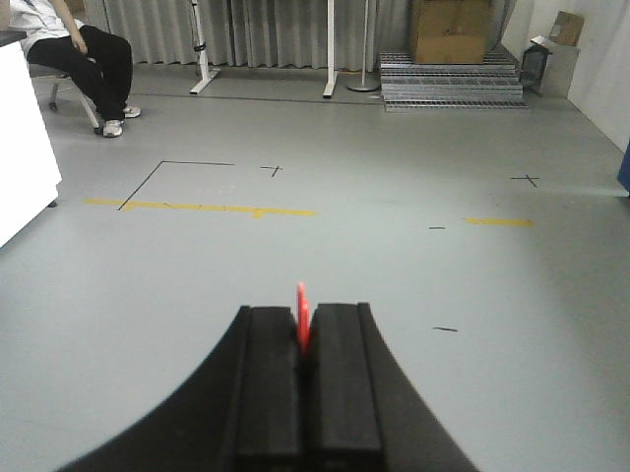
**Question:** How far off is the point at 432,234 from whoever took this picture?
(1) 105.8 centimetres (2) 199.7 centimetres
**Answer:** (2)

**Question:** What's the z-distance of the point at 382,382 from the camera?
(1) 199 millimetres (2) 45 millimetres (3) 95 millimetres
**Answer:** (3)

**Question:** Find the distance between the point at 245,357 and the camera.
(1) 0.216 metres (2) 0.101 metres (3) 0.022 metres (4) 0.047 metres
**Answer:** (2)

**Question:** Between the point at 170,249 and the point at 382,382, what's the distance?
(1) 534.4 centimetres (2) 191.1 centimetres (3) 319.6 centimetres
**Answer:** (2)

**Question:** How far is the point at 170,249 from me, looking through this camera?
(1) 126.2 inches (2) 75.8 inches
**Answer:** (2)

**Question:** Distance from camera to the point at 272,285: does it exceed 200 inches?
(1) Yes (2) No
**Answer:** (2)

